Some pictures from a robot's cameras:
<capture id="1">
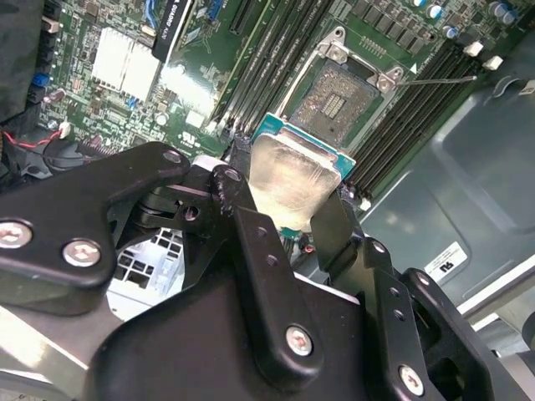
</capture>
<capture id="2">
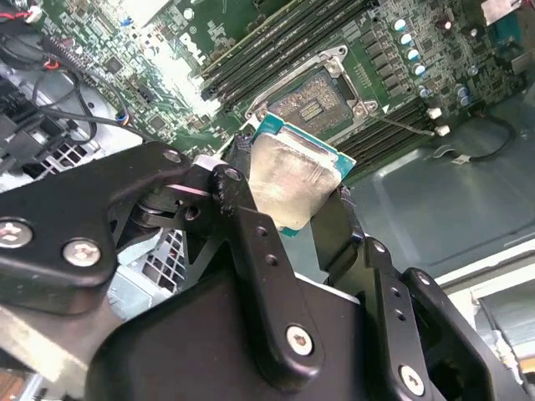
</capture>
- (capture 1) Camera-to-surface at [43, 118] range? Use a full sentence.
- The surface at [43, 118] is at a depth of 286 mm.
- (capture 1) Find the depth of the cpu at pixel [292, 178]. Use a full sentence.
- The camera is separated from the cpu at pixel [292, 178] by 146 mm.
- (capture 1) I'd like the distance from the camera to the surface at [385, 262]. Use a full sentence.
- Relative to the camera, the surface at [385, 262] sits at a depth of 114 mm.
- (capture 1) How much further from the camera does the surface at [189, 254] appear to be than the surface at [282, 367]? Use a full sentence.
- Subtracting the depth of the surface at [282, 367] from that of the surface at [189, 254] gives 47 mm.
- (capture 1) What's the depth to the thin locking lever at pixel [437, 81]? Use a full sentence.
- Along the camera's viewing axis, the thin locking lever at pixel [437, 81] is 257 mm out.
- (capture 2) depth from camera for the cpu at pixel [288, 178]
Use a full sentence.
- The z-distance from the camera to the cpu at pixel [288, 178] is 146 mm.
